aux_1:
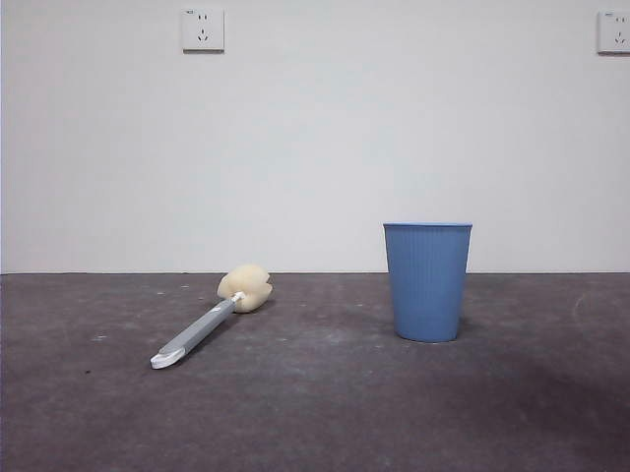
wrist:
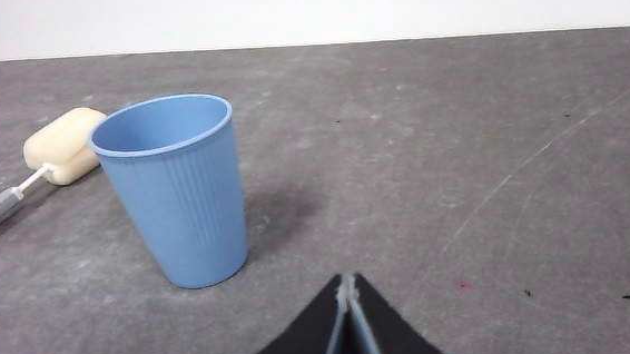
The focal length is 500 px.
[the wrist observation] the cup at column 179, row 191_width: 6.7 cm
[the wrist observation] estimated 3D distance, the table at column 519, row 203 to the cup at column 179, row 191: 23.4 cm
